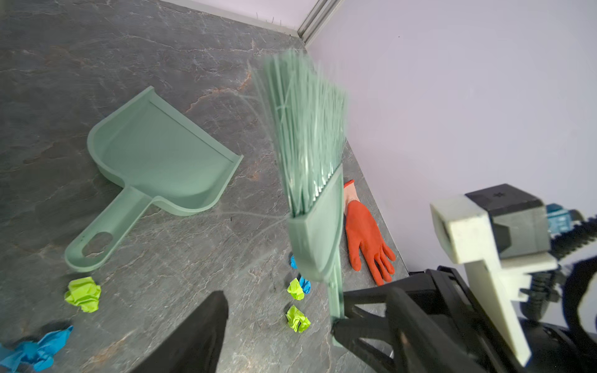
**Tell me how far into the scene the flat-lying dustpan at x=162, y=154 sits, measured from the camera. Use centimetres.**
It's roughly 26.8 cm from the lens.

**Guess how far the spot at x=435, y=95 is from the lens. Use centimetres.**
Maybe 46.6 cm.

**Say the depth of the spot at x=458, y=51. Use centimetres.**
It's 42.2 cm away.

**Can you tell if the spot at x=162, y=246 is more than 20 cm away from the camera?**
Yes.

